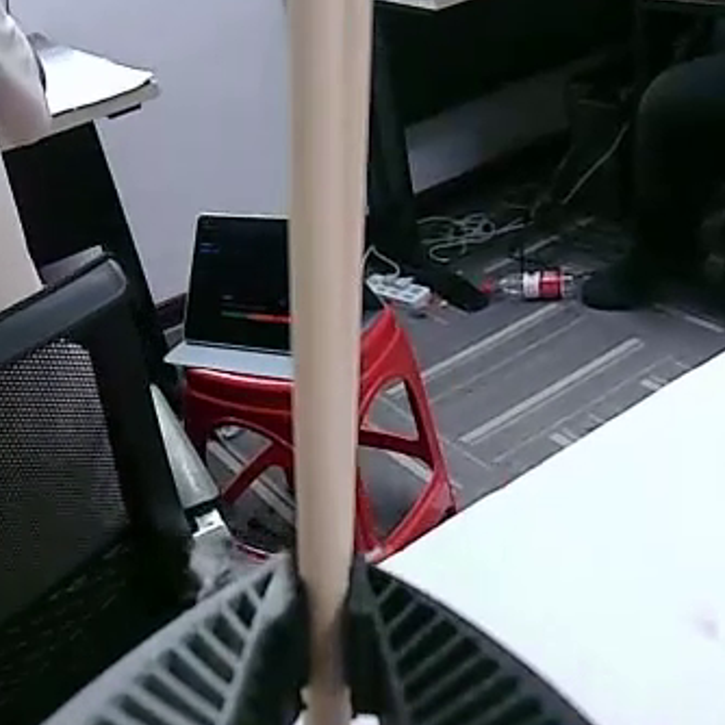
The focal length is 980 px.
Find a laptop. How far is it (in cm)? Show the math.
Position in the image: (242, 287)
Endpoints: (228, 370), (240, 215)
Span in the image = √((240 - 228)² + (370 - 215)²) = 155 px
Physical span ≈ 20.3 cm
Distance = focal length · physical span / span in the image = 980 · 20.3 / 155 = 128.3 cm
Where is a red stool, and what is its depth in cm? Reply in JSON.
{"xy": [385, 354], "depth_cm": 138.1}
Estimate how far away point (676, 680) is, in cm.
45.6
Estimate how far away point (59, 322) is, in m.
0.548
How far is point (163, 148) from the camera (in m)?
2.014
